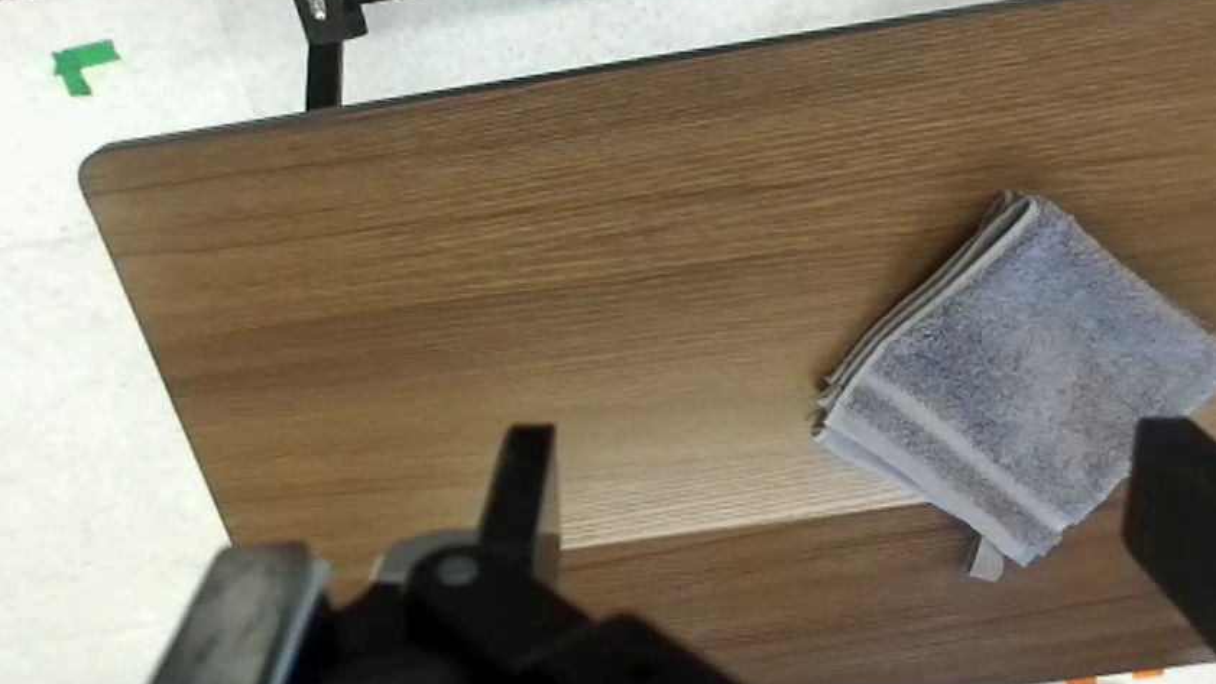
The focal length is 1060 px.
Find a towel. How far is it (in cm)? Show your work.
Position in the image: (1033, 370)
Opposite edges: (912, 493), (1132, 273)
Size in the image = sqrt((1132 - 912)^2 + (493 - 273)^2) = 311 px
Actual size ≈ 17.2 cm
Depth = focal length * actual size / size in the image = 1060 * 17.2 / 311 = 58.6 cm
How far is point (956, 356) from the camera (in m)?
0.59
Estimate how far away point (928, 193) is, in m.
0.56
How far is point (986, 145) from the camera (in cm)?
55.2
